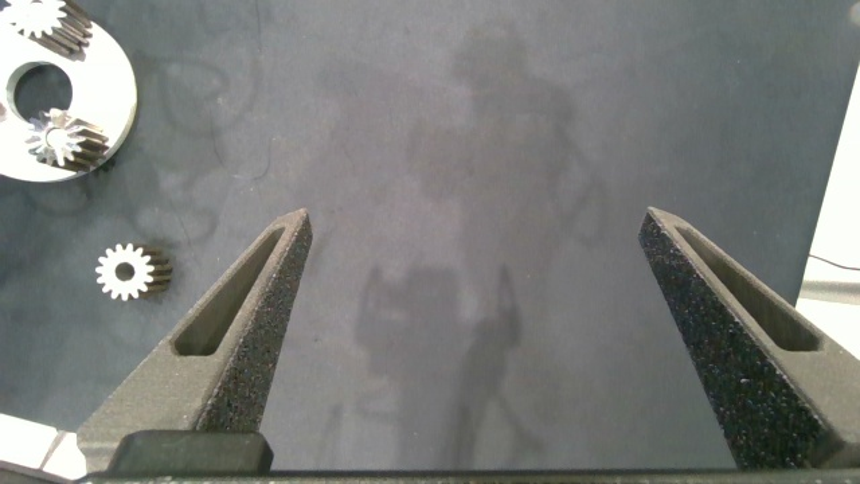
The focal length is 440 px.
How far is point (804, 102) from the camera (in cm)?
36.8
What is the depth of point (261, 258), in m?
0.106
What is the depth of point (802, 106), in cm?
36.8
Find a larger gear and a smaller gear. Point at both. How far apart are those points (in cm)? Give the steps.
Larger gear: pixel (49, 20), depth ≈ 31.5 cm
Smaller gear: pixel (136, 269), depth ≈ 32.1 cm
Difference across the image ≈ 18.9 cm
Depth difference = 32.1 - 31.5 = 0.6 cm
Total distance = √(difference across the image² + depth difference²) = √(18.9² + 0.6²) = 18.9 cm
